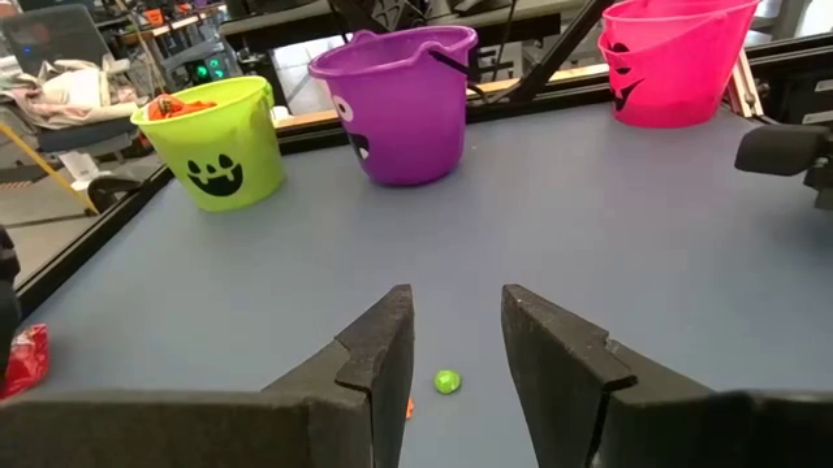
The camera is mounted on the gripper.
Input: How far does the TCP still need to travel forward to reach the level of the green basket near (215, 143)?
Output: 34 cm
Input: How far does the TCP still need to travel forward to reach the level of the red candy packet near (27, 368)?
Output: 15 cm
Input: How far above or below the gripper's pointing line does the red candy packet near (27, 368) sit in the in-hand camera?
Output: Down by 13 cm
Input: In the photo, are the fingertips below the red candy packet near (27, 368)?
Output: No
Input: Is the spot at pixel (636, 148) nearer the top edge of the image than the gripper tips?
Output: Yes
